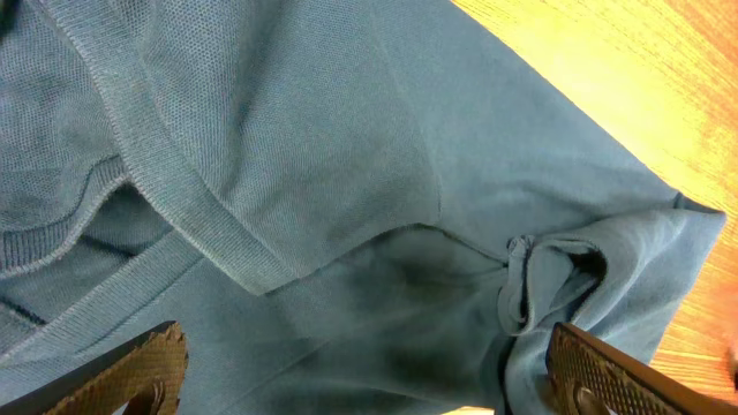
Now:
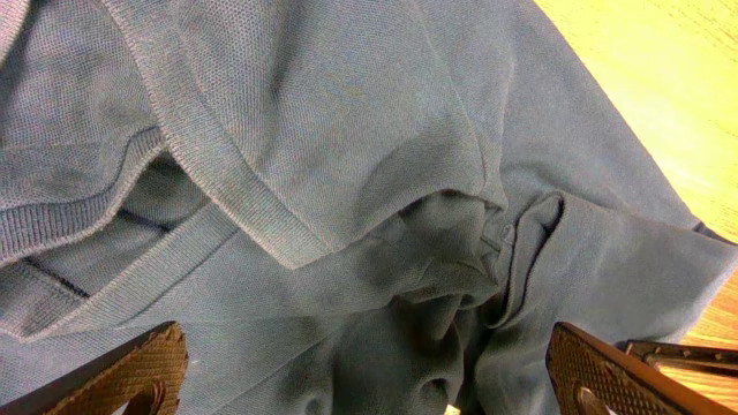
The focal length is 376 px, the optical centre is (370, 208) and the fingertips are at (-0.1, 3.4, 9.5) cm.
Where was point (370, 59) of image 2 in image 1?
[336, 93]
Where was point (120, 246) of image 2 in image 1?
[81, 272]
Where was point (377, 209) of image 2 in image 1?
[343, 237]
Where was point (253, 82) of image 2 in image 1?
[216, 116]
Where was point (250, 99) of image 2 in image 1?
[214, 132]
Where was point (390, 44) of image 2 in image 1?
[354, 79]
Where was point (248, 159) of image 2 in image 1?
[212, 188]
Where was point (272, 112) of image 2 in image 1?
[237, 143]
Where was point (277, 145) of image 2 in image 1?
[242, 175]
